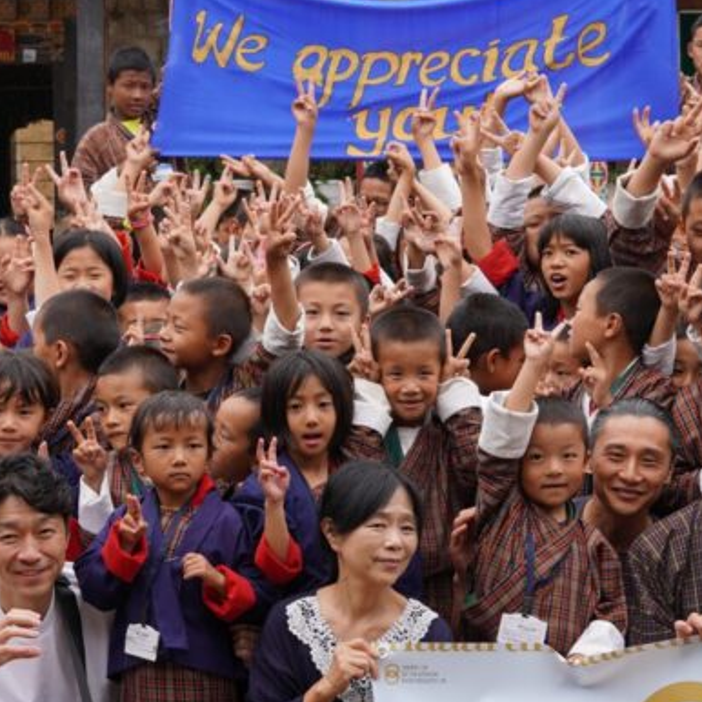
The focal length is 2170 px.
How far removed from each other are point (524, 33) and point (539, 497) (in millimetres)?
3537

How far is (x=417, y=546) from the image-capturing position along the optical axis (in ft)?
15.0

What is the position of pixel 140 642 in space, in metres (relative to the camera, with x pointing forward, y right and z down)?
(4.57, -0.44, 0.61)

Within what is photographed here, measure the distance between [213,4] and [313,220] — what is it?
7.28 feet

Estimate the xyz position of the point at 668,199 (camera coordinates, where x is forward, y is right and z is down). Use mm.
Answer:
(5842, 860, -411)

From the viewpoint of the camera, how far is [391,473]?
173 inches

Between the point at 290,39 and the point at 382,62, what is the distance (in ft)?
1.19

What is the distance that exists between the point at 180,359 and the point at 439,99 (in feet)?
8.83

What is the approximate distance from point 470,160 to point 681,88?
2.56 m

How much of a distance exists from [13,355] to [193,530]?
687mm

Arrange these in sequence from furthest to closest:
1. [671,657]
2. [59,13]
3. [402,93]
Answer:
[59,13]
[402,93]
[671,657]

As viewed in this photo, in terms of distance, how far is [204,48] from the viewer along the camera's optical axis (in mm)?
7945

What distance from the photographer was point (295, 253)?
6486mm

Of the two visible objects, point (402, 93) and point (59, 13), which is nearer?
point (402, 93)

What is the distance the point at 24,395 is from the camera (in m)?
4.97

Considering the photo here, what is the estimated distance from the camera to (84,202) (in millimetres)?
6344

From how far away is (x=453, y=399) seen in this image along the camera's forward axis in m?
4.92

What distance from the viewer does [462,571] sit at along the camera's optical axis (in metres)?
4.78

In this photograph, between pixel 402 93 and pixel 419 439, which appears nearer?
pixel 419 439

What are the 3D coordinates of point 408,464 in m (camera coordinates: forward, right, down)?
(4.91, 0.13, 0.26)

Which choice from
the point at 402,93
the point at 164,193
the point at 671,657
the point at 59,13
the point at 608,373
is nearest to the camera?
the point at 671,657

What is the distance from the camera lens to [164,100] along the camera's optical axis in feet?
25.5
